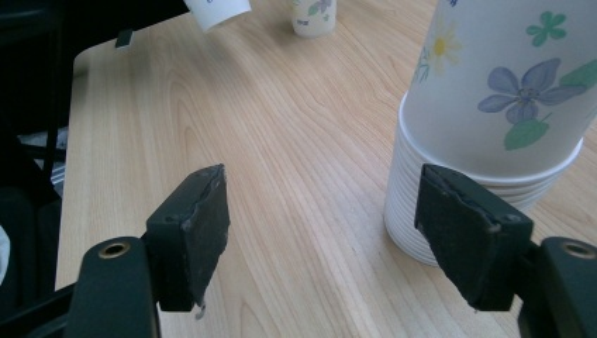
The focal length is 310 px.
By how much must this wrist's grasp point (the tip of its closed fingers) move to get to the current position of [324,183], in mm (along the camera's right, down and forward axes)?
(13, 3, 130)

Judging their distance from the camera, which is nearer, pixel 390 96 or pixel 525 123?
pixel 525 123

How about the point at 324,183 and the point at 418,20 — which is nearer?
the point at 324,183

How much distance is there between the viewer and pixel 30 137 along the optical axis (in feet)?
3.766

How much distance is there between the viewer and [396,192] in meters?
0.171

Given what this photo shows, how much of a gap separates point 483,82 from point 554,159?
0.150 feet

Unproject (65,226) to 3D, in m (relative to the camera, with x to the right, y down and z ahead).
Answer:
(-0.197, 0.048, 0.258)

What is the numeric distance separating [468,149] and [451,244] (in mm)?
47

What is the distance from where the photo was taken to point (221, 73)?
0.357 meters

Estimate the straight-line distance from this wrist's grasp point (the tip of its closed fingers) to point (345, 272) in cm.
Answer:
10.6

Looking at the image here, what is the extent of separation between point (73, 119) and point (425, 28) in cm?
42.0

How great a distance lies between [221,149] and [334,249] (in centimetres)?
14.1

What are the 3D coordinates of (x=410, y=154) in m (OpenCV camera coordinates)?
(0.051, -0.007, 0.137)

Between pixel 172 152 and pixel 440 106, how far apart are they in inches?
9.75

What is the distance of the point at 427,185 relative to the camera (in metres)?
0.093

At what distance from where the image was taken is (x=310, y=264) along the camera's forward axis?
20.5 cm

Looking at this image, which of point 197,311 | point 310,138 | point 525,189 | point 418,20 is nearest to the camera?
point 525,189

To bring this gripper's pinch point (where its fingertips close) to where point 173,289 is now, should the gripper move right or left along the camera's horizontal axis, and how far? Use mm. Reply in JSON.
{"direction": "left", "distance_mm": 38}

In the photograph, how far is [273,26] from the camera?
406 mm

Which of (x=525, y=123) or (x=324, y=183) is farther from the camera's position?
(x=324, y=183)

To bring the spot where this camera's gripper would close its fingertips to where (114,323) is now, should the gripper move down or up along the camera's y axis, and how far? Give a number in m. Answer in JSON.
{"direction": "down", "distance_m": 0.017}

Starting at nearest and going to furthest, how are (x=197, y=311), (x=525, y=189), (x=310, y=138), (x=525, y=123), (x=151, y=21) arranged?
1. (x=525, y=123)
2. (x=525, y=189)
3. (x=197, y=311)
4. (x=310, y=138)
5. (x=151, y=21)

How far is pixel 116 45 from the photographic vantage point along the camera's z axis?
44.0 cm

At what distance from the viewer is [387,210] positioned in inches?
7.79

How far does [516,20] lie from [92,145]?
0.360 meters

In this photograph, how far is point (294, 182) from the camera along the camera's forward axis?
0.248m

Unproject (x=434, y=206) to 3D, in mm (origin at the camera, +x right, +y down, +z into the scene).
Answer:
(40, 11, 90)
